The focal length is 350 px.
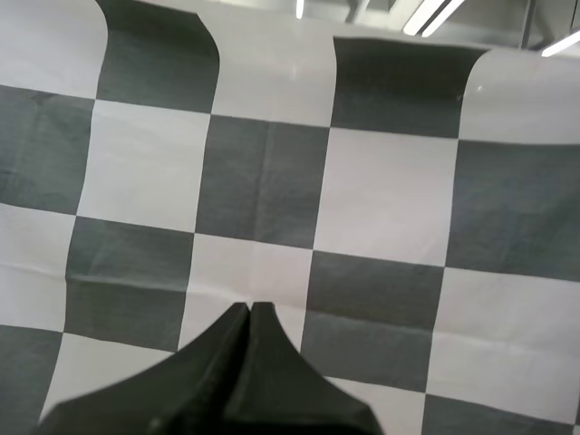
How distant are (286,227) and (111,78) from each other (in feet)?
1.014

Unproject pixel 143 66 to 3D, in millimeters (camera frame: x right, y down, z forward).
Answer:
(-198, -207, 465)

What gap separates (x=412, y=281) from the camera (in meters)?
0.425

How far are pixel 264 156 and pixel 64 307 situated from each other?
328mm

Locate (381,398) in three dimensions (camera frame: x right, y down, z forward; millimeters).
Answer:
(110, 219, 430)

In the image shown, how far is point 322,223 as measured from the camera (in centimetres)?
44.1

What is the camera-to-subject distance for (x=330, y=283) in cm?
44.0

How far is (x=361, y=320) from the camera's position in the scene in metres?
0.437

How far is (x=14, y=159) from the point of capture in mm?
462

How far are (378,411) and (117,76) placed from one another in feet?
1.800

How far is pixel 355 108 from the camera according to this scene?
0.440m

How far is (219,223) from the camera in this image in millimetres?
455

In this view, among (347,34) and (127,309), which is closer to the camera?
(347,34)

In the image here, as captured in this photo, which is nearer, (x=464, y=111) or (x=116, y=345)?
(x=464, y=111)

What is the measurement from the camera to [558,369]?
403 millimetres

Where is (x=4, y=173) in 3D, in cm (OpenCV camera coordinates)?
(-38.1, -6.3, 46.1)

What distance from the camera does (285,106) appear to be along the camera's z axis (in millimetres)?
451

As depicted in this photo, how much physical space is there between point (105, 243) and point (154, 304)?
10.3 cm

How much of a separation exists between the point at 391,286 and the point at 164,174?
0.322m

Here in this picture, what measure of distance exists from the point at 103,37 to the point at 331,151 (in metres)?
0.342

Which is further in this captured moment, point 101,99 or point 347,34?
point 101,99
